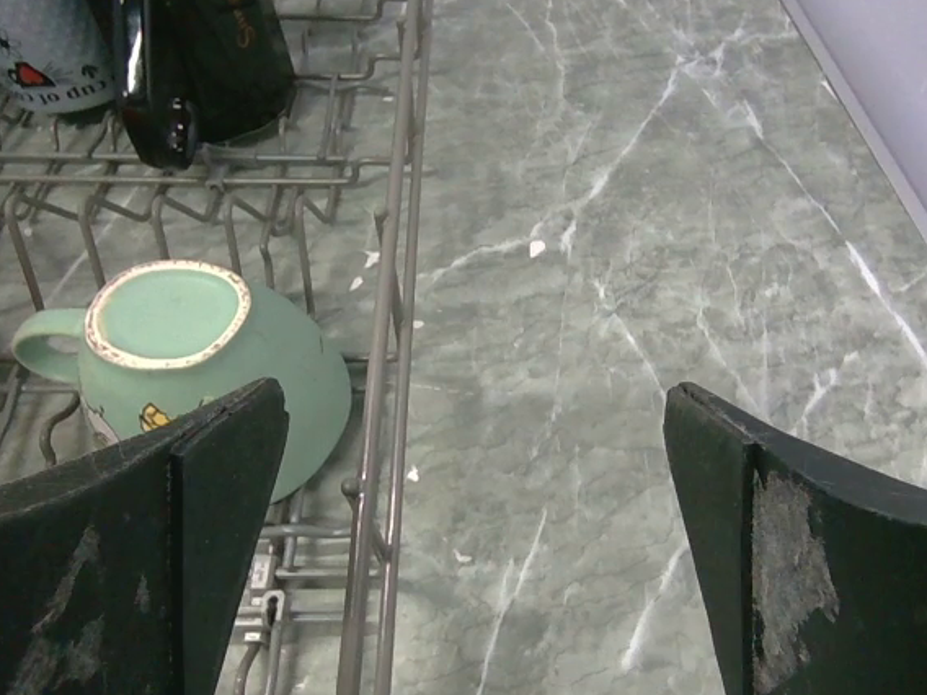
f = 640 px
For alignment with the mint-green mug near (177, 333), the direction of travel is left.
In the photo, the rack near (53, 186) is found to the left of the gripper.
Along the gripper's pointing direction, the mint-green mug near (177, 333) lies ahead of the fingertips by 3.7 centimeters.
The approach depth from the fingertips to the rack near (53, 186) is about 17.0 centimeters.
